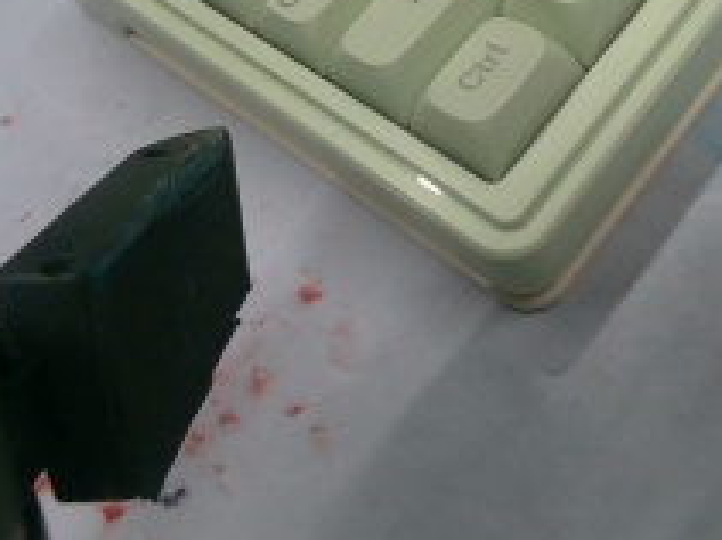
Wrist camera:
I'd like the distance from the camera to the point at <230, 70>. I need it in m. Digits only.
=> 0.134
Determine whether the point at <39, 145> or the point at <429, 343> is closer to the camera.
=> point at <429, 343>
Find the distance between the point at <426, 124> and the camera. I need it in m. Digits only.
=> 0.112
Along the viewing direction, how far away is the point at <230, 42>? I need it in m. Digits only.
=> 0.134
camera to the point at <217, 483> distance pls
I need it in m. Digits only.
=> 0.133
Judge whether the point at <449, 374> lies more than 0.2 m away from the camera. True or false?
=> False
what's the real distance the point at <230, 42> to the point at <230, 70>
I need it in m. Digits only.
=> 0.005
